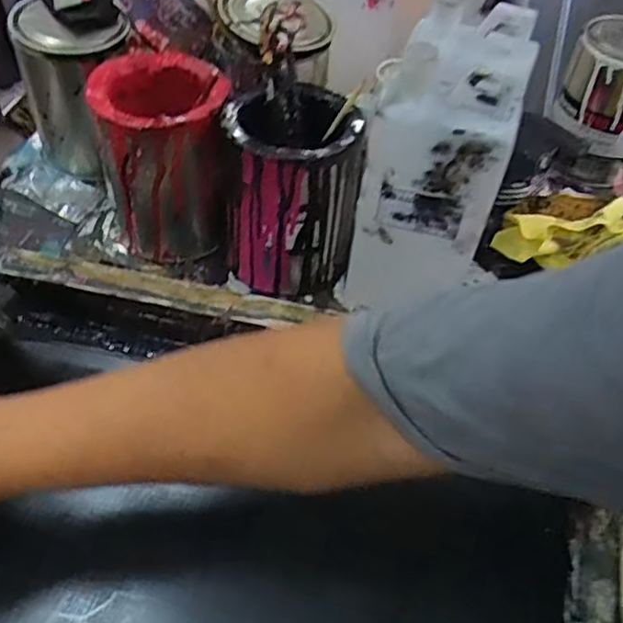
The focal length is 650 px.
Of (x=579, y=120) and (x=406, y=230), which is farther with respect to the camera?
(x=579, y=120)

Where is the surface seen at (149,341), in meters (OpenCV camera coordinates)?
(-0.129, 0.024, 0.520)

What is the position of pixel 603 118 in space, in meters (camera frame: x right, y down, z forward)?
(0.311, -0.206, 0.697)

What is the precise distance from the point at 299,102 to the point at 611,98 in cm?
35.7

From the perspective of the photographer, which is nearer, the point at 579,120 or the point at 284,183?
the point at 284,183

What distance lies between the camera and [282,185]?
490 mm

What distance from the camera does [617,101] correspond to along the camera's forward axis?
677 mm

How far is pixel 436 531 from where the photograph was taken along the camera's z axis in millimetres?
477

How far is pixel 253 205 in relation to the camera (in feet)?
1.69

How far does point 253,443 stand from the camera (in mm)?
330

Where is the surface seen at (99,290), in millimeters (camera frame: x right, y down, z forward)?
(-165, -16, 508)

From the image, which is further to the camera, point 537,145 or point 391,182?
point 537,145

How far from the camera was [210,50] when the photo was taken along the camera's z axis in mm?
600

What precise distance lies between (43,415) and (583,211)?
48.2 centimetres

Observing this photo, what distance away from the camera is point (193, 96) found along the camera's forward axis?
561 mm

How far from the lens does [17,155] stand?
71.1 centimetres

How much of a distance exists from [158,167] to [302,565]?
12.62 inches

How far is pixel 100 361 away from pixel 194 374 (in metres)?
0.20

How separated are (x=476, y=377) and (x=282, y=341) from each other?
0.10 metres

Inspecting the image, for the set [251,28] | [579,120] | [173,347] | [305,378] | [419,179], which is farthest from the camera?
[579,120]

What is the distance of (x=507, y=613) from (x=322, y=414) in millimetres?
246

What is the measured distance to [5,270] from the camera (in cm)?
52.7

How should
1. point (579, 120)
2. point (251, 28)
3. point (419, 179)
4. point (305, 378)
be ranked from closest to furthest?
1. point (305, 378)
2. point (419, 179)
3. point (251, 28)
4. point (579, 120)
